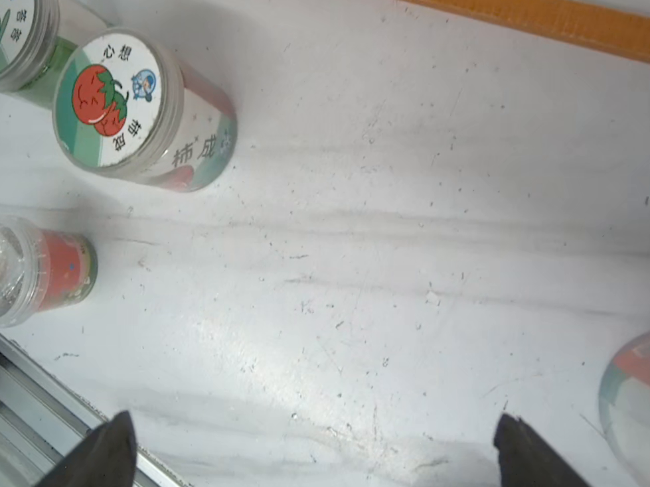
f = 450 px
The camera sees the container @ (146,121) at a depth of twenty-five centimetres.
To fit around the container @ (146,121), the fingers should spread seven centimetres.
